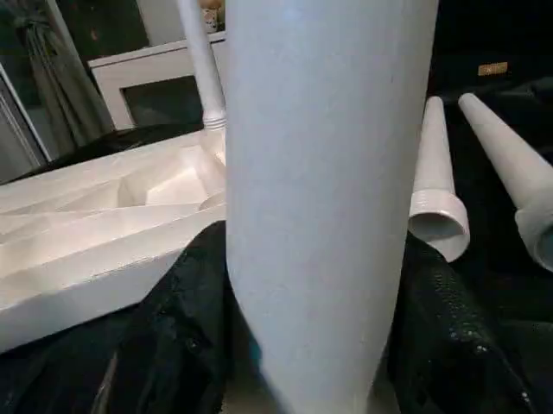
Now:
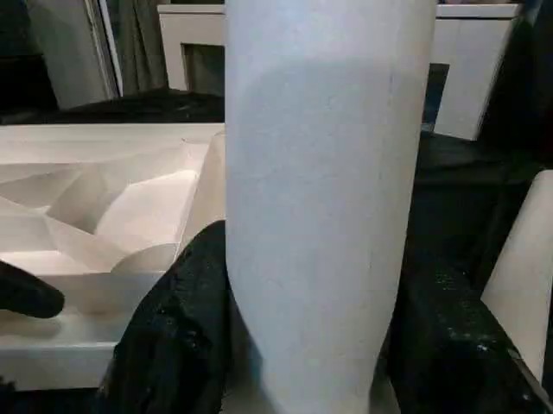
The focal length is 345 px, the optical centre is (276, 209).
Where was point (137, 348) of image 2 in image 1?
on the gripper
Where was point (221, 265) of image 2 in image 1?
on the gripper
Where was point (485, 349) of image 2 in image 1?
on the gripper
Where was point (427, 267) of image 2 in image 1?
on the gripper
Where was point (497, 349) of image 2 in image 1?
on the gripper
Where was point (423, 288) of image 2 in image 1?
on the gripper
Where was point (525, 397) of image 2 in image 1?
on the gripper
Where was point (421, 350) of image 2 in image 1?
on the gripper
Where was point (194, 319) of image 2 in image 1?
on the gripper
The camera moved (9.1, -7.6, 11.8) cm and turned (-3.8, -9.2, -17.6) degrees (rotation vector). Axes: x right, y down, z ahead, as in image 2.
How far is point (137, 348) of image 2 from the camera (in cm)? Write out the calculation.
Same point in image 1: it moves with the camera, so can't triangulate
Estimated depth ≈ 5.6 cm
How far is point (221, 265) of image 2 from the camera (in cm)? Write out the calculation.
Same point in image 1: it moves with the camera, so can't triangulate
Estimated depth ≈ 7.9 cm
